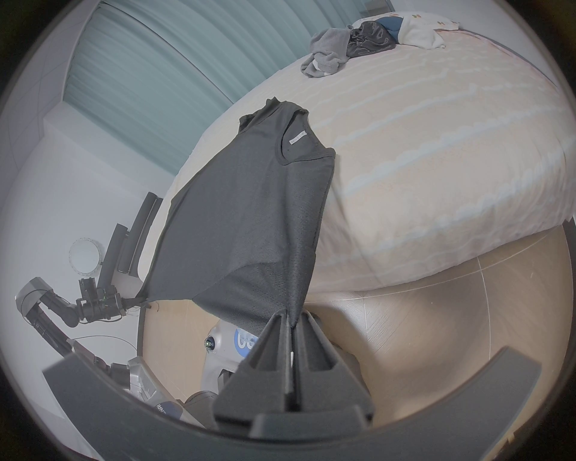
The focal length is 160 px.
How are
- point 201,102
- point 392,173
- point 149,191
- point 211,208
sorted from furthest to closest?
point 149,191, point 201,102, point 211,208, point 392,173

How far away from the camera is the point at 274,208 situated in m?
0.18

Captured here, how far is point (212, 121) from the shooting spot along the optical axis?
145.6 centimetres

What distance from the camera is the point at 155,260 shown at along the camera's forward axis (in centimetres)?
43.7

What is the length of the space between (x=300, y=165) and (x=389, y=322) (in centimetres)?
49.6

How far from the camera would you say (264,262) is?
0.524 feet

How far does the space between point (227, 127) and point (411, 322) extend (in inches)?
41.63

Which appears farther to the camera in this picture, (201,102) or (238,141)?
(201,102)

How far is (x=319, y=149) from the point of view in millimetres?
187

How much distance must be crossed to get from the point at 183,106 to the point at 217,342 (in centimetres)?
217.5

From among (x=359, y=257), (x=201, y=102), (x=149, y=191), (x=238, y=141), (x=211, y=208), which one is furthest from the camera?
(x=149, y=191)

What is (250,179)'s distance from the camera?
250 mm

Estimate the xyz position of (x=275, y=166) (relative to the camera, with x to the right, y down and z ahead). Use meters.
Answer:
(-0.018, -0.095, 0.219)

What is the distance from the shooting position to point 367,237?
0.14 metres

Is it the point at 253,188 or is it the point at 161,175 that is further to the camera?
the point at 161,175

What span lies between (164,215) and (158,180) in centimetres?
204.8

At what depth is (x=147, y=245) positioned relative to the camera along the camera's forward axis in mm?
693

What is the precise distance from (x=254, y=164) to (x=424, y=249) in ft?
0.93

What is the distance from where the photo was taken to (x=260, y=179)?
0.23 m

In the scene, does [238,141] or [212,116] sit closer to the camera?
[238,141]

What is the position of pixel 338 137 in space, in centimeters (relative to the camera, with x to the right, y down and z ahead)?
(7.2, -12.9, 19.1)

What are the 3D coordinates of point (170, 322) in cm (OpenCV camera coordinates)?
(-106.1, 82.9, 107.2)

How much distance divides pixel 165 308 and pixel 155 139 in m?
2.19
